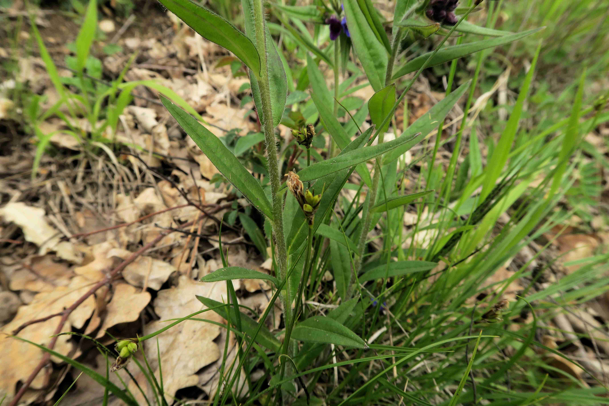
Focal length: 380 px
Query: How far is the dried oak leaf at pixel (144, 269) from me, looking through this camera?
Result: 24.1 centimeters.
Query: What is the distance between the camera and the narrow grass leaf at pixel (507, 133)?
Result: 23.7 centimeters.
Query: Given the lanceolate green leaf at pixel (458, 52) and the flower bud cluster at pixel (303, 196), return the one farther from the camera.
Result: The lanceolate green leaf.
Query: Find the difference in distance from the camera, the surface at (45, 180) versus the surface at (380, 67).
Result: 10.1 centimeters.
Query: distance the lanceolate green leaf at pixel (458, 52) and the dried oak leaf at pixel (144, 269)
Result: 21.4 centimeters.
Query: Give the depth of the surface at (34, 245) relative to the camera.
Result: 25.4 centimeters.
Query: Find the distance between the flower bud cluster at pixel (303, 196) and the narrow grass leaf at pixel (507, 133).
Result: 17.4 centimeters.
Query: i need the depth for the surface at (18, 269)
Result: 24.0 centimeters.
